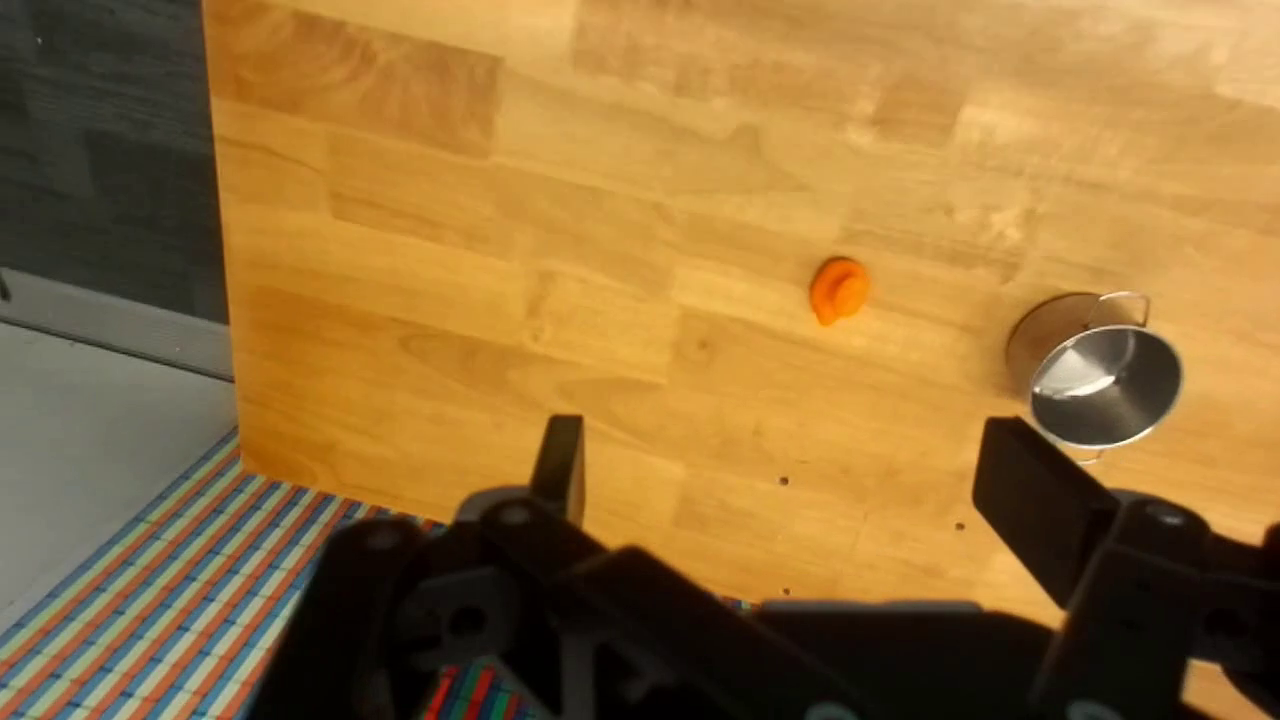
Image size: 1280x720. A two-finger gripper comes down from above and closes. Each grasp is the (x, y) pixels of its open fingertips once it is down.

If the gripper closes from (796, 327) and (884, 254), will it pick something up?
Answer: Yes

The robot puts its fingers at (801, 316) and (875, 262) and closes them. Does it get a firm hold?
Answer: Yes

